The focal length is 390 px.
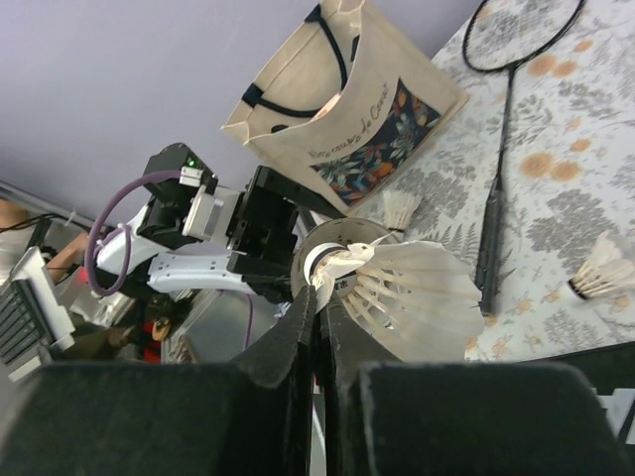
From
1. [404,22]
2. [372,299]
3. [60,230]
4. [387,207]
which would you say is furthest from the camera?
[60,230]

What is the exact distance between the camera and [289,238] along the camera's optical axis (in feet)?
1.522

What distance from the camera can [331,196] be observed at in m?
0.718

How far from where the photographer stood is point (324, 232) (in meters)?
0.225

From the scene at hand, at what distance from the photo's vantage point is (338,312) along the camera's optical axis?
112 mm

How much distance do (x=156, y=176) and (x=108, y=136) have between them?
0.448 m

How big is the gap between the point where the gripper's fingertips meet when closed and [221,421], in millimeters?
109

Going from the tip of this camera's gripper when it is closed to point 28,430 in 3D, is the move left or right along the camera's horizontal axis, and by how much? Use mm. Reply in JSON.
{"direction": "left", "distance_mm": 21}

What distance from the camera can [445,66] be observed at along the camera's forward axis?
74.7 cm

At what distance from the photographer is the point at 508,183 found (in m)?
0.543

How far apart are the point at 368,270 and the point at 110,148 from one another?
30.07 inches

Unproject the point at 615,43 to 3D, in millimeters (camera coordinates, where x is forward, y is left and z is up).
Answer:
(518, -396, 268)

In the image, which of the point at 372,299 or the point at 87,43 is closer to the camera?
the point at 372,299

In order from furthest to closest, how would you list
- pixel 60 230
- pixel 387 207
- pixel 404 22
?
pixel 60 230 → pixel 404 22 → pixel 387 207

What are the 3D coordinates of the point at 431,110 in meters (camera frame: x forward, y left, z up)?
(0.655, -0.185, 0.223)

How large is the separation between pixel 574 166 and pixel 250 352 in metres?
0.540

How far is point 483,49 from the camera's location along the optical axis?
694mm

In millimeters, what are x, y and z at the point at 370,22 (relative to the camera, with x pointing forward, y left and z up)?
(533, -68, 304)

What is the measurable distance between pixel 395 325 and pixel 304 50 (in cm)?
63.2

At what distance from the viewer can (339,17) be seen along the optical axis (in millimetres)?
627

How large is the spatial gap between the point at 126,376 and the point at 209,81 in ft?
2.630

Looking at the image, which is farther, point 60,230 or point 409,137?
point 60,230

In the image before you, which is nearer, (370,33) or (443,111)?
(370,33)

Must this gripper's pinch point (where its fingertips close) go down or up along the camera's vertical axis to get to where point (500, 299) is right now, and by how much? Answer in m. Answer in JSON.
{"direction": "down", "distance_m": 0.053}

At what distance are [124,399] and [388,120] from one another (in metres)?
0.606

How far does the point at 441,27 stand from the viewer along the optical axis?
791 mm

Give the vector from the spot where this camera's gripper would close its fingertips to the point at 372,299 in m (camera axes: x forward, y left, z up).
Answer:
(0.022, -0.024, -0.006)
